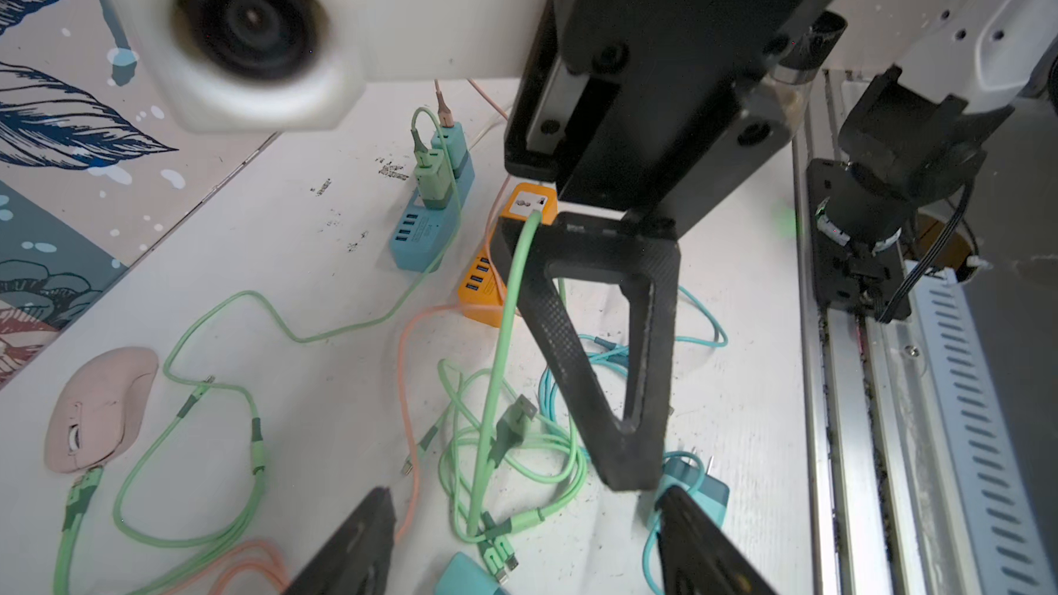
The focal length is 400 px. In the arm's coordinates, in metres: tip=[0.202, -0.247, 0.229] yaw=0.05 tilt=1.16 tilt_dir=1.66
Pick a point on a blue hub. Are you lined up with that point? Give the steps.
Blue hub: pixel (432, 221)
Where the gripper would land if lowered straight down: (555, 579)
Gap right in the picture ~ -0.114 m
Gap up in the picture ~ 0.293 m
Picture right, in the arm's axes = (cos(yaw), sin(yaw)) = (cos(0.05), sin(0.05)) = (0.999, 0.050)
Picture up, in the arm's axes = (-sin(yaw), cos(yaw)) = (-0.050, 0.999)
Move = gap right * picture right + gap up * picture up = -0.114 * (0.999, 0.050) + 0.293 * (-0.050, 0.999) = (-0.129, 0.287) m
New position = tip + move = (0.202, -0.247) + (-0.129, 0.287) = (0.073, 0.040) m
Distance to move = sqrt((-0.129)**2 + 0.287**2) = 0.315 m
Lined up (within 0.02 m)? 0.315 >= 0.02, so no
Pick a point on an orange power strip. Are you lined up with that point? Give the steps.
Orange power strip: pixel (487, 287)
Where the gripper would land if lowered straight down: (555, 579)
Gap right in the picture ~ -0.051 m
Gap up in the picture ~ 0.207 m
Picture right, in the arm's axes = (cos(yaw), sin(yaw)) = (cos(0.05), sin(0.05)) = (0.999, 0.050)
Picture up, in the arm's axes = (-sin(yaw), cos(yaw)) = (-0.050, 0.999)
Move = gap right * picture right + gap up * picture up = -0.051 * (0.999, 0.050) + 0.207 * (-0.050, 0.999) = (-0.061, 0.204) m
New position = tip + move = (0.202, -0.247) + (-0.061, 0.204) = (0.141, -0.043) m
Distance to move = sqrt((-0.061)**2 + 0.204**2) = 0.213 m
Lined up (within 0.02 m)? 0.213 >= 0.02, so no
